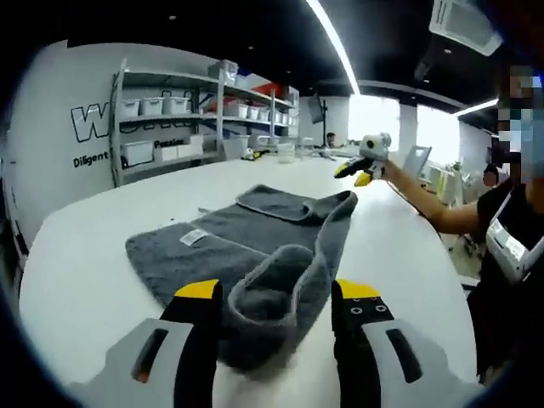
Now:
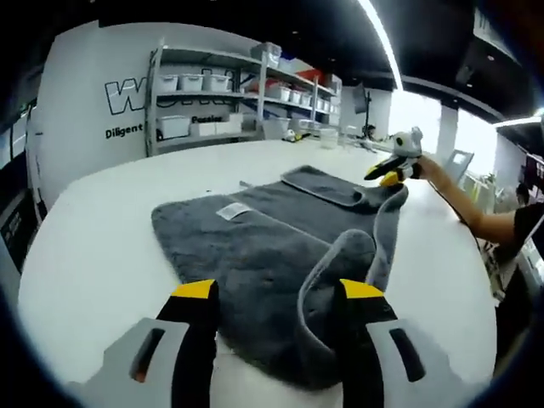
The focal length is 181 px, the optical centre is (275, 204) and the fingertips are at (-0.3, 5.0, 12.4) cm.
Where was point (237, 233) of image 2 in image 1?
[197, 256]
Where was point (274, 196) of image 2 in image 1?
[229, 219]
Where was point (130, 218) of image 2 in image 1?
[108, 250]
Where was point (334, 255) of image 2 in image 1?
[267, 266]
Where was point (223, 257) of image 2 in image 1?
[187, 277]
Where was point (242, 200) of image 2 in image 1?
[201, 226]
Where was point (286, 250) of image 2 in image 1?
[238, 266]
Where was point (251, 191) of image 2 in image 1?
[209, 217]
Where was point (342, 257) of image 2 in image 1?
[276, 267]
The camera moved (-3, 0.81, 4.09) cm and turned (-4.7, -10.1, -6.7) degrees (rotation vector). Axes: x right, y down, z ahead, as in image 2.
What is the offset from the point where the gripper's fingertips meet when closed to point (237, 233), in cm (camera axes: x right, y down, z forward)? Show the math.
Match in image 1: (197, 256)
Lens distortion: small
With the camera's turn undone = (197, 256) rotated by (4.7, 10.1, 6.7) degrees = (229, 231)
Disparity in x = 229 − 237 = -8 px, too small to triangulate
Estimated depth ≈ 22.3 cm
Right of the camera ≈ -4.8 cm
Down from the camera ≈ 3.7 cm
From the fingertips = (right, down, depth) − fingertips = (-4.8, 3.7, 22.3) − (-0.3, 5.0, 12.4) = (-4.5, -1.3, 9.9) cm
Between the fingers? no
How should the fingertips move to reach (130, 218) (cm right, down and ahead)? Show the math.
Match in image 1: (108, 250)
Lens distortion: too large to triangulate
Estimated depth ≈ 23.3 cm
Right of the camera ≈ -24.7 cm
Down from the camera ≈ 2.5 cm
From the fingertips = (right, down, depth) − fingertips = (-24.7, 2.5, 23.3) − (-0.3, 5.0, 12.4) = (-24.4, -2.5, 10.9) cm
Between the fingers? no
